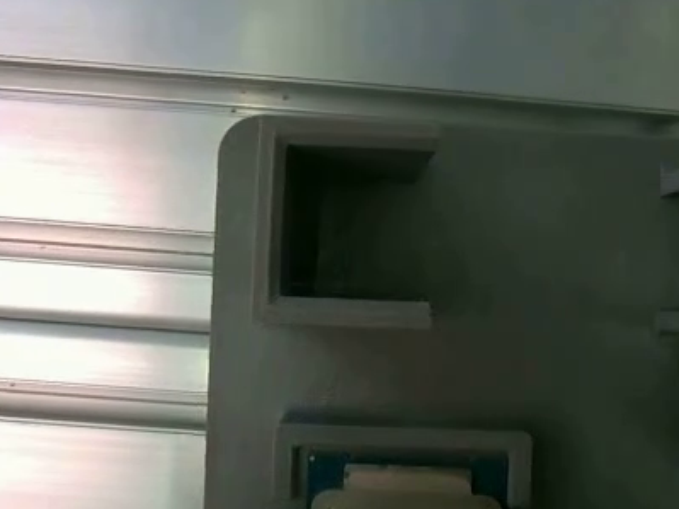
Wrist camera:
what is distance of point 128,232 to the camera
A: 16.8 cm
B: 25.0 cm
A
distance from camera to point 302,336?
A: 16.0 cm
B: 28.9 cm
A
How far does point 327,62 lie from the point of view of this shot?
A: 16.9 cm
B: 25.3 cm
A
How far does point 14,506 lie from the point of view of this shot?
A: 10.5 cm
B: 6.7 cm
C: 26.0 cm
D: 16.6 cm
D
Point 439,365 is less than 30 cm from camera, true?
A: No
B: Yes
B
What's the length of the vector from point 302,336 to point 439,365?
A: 6.8 cm
B: 3.4 cm
C: 1.7 cm
B
What's the depth to point 104,245?
A: 16.9 cm
B: 36.3 cm
A
I want to know how far point 334,51 is from the camera.
A: 6.3 cm
B: 16.9 cm
C: 10.3 cm
B
